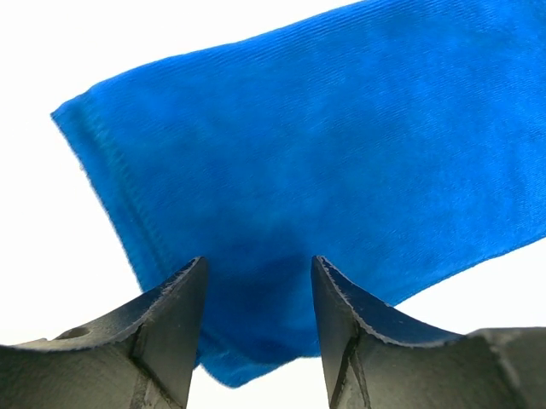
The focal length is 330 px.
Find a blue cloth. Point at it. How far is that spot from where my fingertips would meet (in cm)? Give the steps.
Where the fingertips would meet: at (260, 262), depth ≈ 14.8 cm
Blue cloth: at (368, 134), depth ≈ 16.4 cm
Ahead = object depth − fingertip depth = 16.4 − 14.8 = 1.6 cm
Right of the fingertips ≈ 5.3 cm
Down from the fingertips ≈ -6.1 cm
Straight-line distance = √(ahead² + right² + down²) = √(1.6² + 5.3² + (-6.1)²) = 8.2 cm
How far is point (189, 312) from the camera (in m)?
0.11
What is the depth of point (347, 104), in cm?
16.0
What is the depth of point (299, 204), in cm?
16.2
